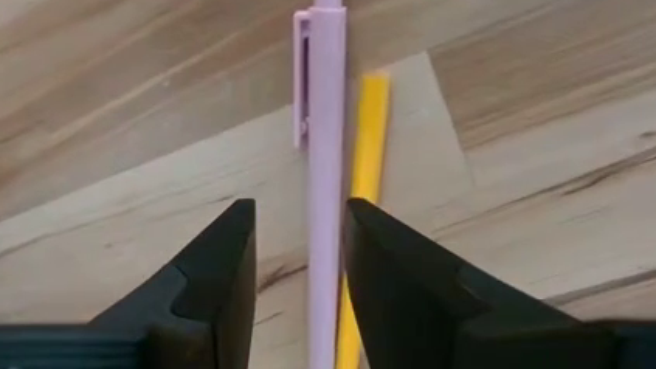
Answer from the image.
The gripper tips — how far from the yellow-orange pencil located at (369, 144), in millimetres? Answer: ~39 mm.
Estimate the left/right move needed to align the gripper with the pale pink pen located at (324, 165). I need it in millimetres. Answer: Right by 9 mm.
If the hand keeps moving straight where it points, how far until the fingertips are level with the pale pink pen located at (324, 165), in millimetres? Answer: ~35 mm.
